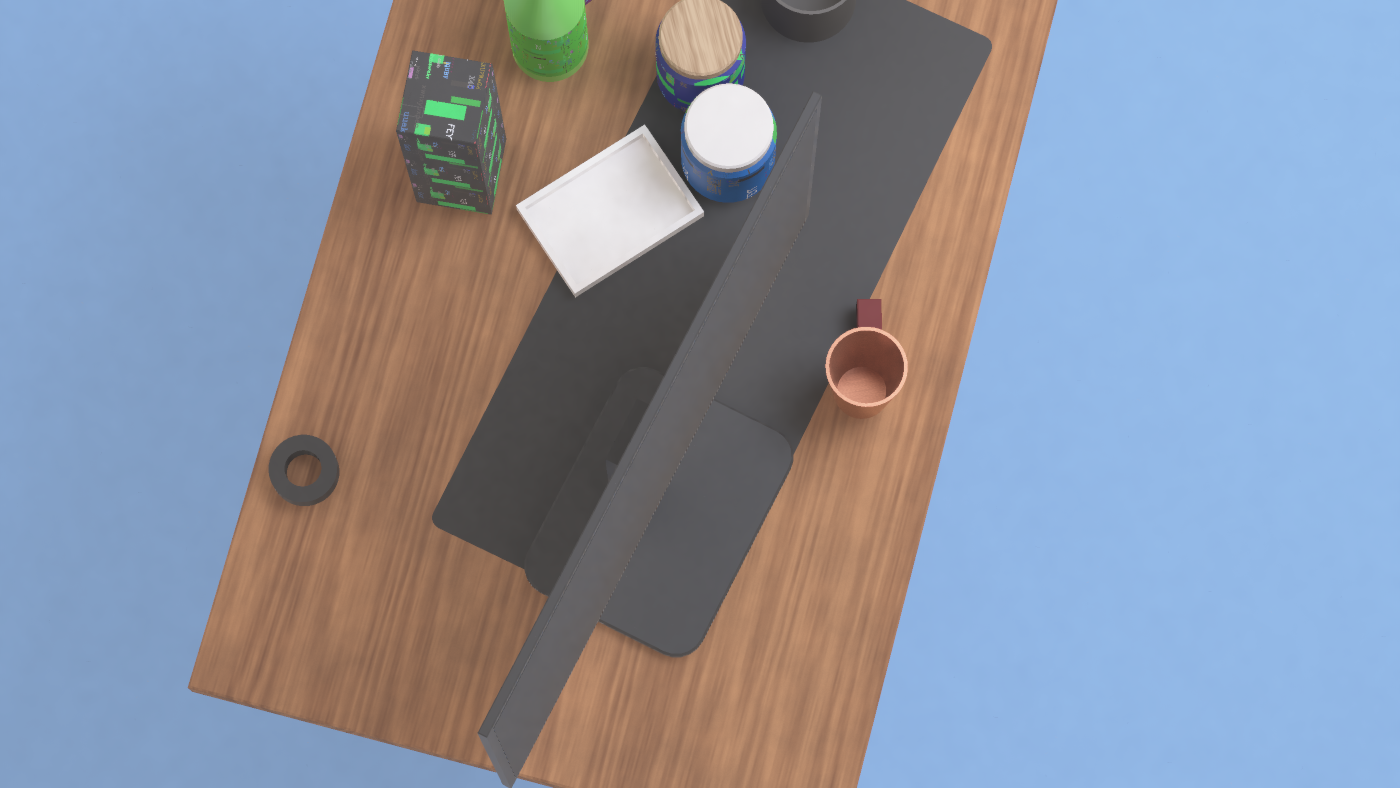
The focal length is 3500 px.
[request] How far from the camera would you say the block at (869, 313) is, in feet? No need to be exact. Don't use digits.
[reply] Ten feet.
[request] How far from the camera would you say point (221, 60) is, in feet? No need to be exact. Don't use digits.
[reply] Thirteen feet.
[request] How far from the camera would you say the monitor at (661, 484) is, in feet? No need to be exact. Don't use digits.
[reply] Ten feet.
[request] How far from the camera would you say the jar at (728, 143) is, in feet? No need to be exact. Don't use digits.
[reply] Ten feet.
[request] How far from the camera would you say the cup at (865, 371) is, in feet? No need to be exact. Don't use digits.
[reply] Ten feet.
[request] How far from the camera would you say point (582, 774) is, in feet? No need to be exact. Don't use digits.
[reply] Ten feet.
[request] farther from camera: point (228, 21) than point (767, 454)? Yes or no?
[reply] Yes.
